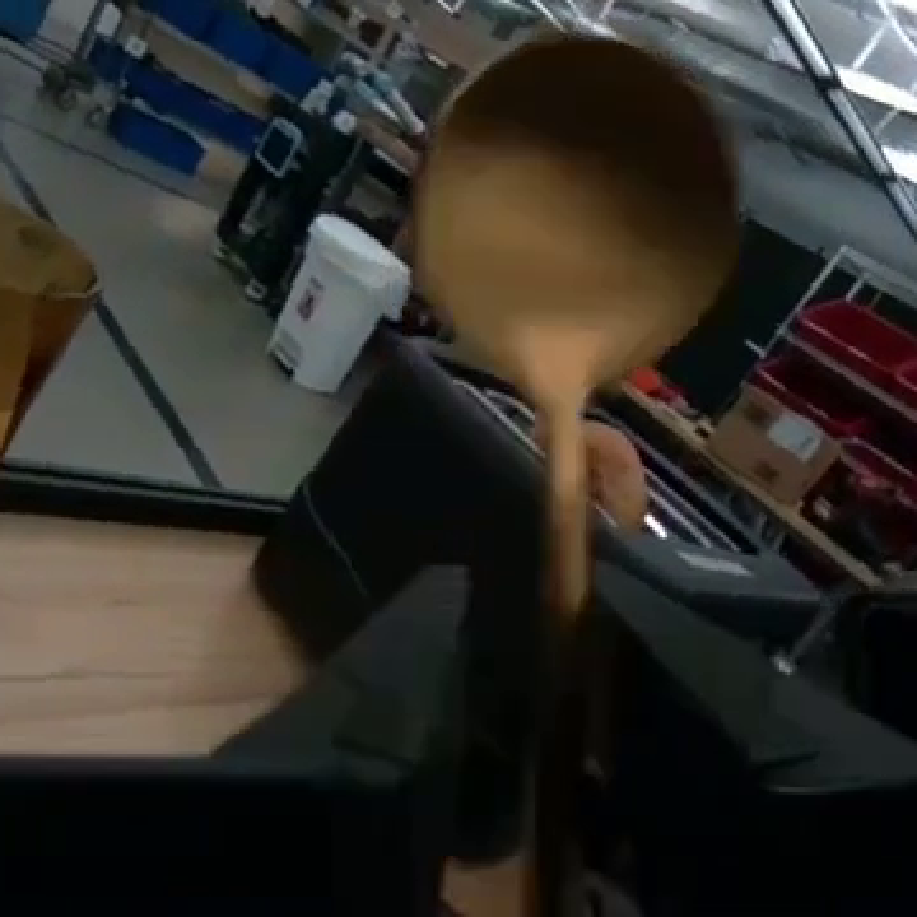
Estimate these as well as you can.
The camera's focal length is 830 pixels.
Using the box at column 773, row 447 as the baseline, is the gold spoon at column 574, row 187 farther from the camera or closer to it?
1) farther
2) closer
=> 2
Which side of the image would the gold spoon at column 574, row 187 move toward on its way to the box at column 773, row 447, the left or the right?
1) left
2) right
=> 2
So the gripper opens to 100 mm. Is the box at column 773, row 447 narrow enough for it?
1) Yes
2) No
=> 2
